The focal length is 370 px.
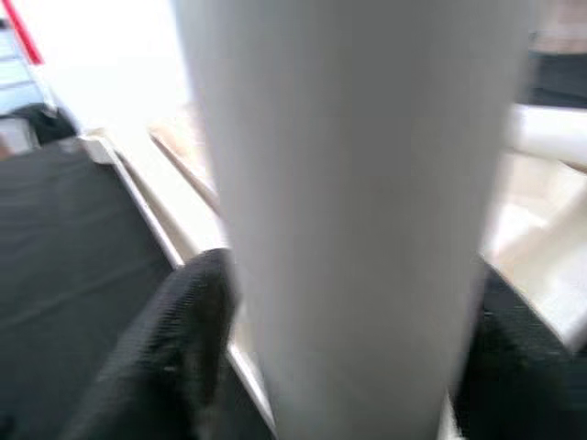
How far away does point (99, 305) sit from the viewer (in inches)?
9.80

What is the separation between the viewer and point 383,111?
43mm

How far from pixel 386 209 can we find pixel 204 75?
29 mm

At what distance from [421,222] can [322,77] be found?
0.076 feet

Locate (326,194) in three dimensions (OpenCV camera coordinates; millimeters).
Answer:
(4, -3, 49)

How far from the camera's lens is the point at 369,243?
0.169 feet

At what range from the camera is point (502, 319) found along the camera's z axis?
62mm

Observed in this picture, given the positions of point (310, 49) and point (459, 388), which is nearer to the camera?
point (310, 49)

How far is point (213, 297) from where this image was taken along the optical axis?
0.075 meters

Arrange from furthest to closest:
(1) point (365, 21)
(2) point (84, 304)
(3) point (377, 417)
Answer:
(2) point (84, 304)
(3) point (377, 417)
(1) point (365, 21)

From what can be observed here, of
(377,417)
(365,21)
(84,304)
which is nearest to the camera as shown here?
(365,21)

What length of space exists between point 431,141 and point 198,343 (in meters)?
0.052

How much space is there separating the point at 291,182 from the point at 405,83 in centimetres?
1.8

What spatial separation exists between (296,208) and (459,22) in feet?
0.094

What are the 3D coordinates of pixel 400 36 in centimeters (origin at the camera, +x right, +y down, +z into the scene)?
(1.2, -1.9, 4.0)

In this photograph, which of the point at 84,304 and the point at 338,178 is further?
the point at 84,304

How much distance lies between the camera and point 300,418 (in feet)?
0.212

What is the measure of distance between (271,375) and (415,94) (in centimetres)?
5.1

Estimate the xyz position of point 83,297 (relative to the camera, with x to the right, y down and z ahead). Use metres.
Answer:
(-0.145, 0.056, 0.257)

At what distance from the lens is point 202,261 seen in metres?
0.081

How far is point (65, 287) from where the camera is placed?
0.267m

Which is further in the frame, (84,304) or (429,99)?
(84,304)

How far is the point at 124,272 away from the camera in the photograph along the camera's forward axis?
26.9 cm
